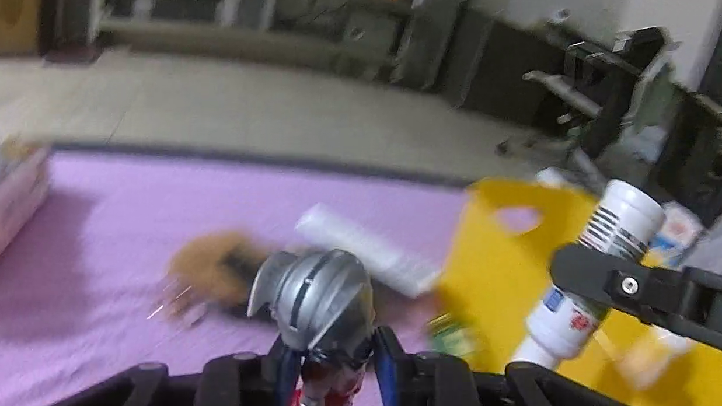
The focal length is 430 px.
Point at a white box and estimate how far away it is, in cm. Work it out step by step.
Pixel: (367, 245)
Opposite edges: (301, 217), (433, 287)
Size in the image = √((433 - 301)² + (287 - 217)²) = 149 px
Actual size ≈ 12.6 cm
Depth = focal length × actual size / size in the image = 430 × 12.6 / 149 = 36.4 cm
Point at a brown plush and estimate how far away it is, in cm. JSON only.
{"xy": [209, 257], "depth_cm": 33.0}
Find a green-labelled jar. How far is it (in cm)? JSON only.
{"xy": [454, 333], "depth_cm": 33.2}
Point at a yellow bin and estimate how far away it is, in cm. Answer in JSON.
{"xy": [495, 263], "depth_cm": 33.4}
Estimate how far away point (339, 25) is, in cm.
224.2
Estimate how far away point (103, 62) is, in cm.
177.1
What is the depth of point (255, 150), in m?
1.418
